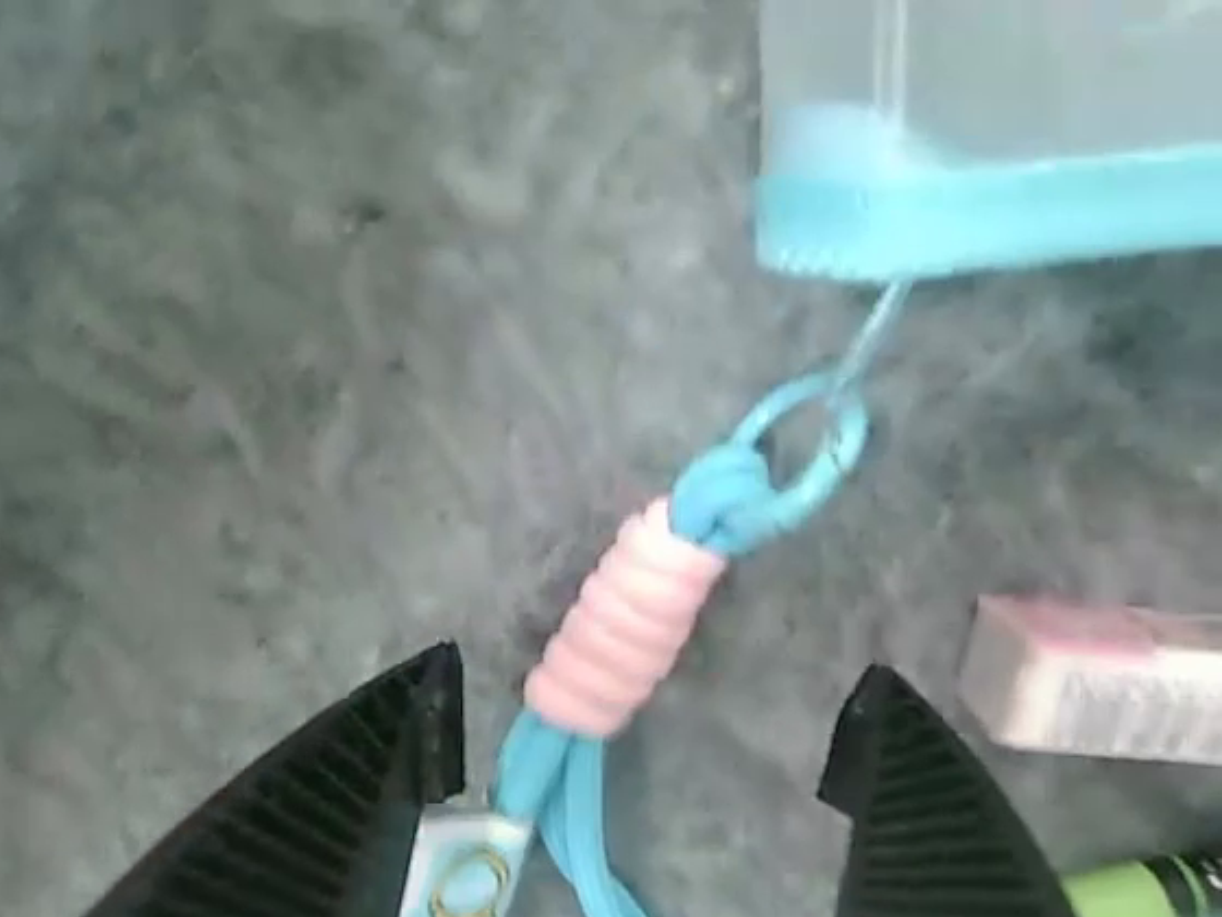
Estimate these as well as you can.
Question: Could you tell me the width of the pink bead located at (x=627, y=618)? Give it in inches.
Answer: Roughly 0.6 inches

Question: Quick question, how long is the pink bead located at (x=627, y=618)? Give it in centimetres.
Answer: Roughly 3.2 centimetres

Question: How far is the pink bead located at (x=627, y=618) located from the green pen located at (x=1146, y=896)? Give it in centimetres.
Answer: Roughly 9.2 centimetres

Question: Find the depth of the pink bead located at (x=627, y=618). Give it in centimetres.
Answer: Roughly 13.6 centimetres

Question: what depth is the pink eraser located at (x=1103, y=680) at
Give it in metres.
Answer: Roughly 0.133 metres

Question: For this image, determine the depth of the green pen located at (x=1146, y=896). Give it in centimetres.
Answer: Roughly 15.0 centimetres

